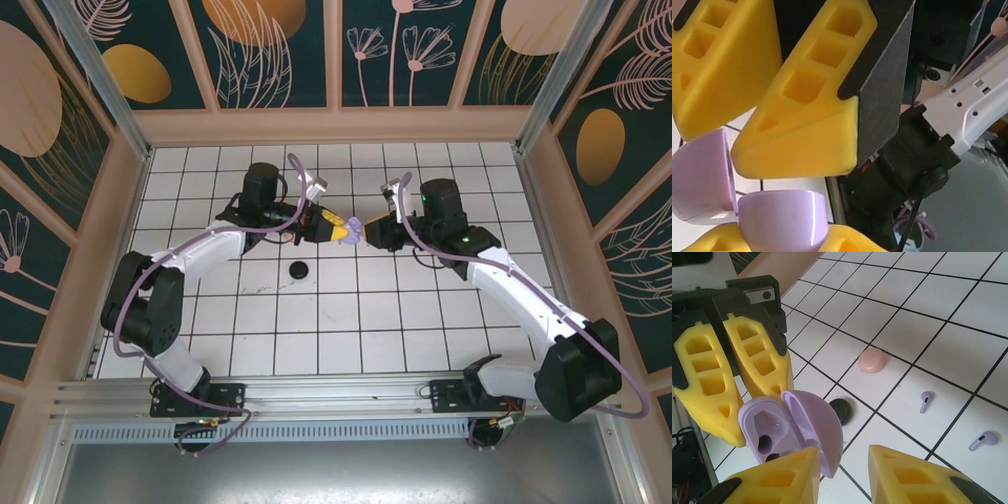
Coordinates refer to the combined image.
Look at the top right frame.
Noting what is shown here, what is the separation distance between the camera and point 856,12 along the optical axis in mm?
120

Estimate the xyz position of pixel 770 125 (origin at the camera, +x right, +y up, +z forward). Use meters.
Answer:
(-0.020, 0.000, 0.112)

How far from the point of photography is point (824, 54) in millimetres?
119

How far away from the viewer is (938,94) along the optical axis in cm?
47.0

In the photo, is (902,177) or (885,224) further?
(885,224)

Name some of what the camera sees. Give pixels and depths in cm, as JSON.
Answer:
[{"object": "lilac charging case", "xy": [779, 225], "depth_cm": 8.1}]

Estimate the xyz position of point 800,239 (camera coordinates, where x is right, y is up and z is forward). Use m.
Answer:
(-0.008, -0.023, 0.081)

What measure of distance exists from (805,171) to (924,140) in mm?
353

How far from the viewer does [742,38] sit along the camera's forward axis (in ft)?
0.44

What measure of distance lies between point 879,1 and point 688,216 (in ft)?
0.26

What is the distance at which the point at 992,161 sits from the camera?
1.03 m

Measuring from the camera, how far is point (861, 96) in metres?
0.11

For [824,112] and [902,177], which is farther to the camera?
[902,177]

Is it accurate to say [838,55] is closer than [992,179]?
Yes

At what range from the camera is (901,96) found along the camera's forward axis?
0.14m

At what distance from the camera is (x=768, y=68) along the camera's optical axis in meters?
0.16

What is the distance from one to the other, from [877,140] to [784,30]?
0.06m

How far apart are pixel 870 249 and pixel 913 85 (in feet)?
0.32
